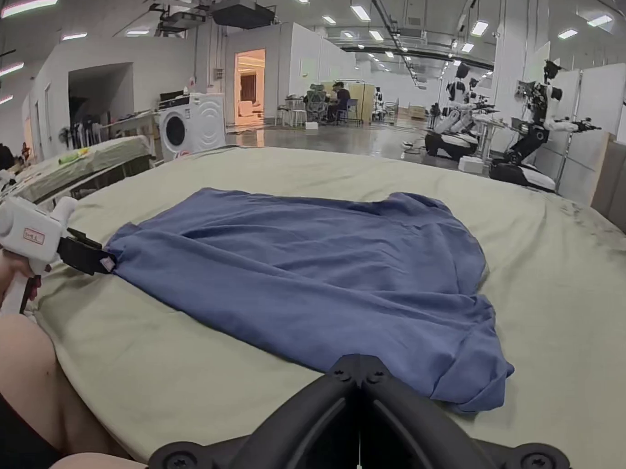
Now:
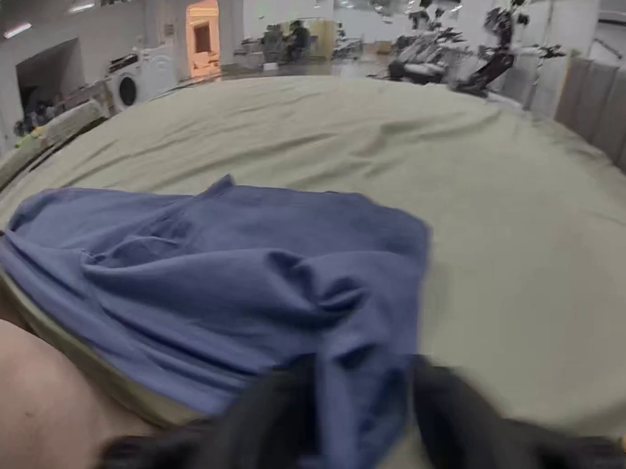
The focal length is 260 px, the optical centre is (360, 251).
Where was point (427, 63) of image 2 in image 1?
[461, 134]
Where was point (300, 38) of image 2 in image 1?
[341, 100]
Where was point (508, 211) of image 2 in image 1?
[569, 356]
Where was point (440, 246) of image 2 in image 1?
[520, 408]
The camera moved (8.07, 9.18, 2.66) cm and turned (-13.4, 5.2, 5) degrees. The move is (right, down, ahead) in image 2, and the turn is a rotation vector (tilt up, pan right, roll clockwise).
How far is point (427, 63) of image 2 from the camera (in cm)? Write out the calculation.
In image 1: (461, 134)
Lens distortion: too large to triangulate
Depth by eye ≈ 351.5 cm
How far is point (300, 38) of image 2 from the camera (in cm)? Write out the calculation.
In image 1: (341, 100)
Lens distortion: too large to triangulate
Depth by eye ≈ 518.3 cm
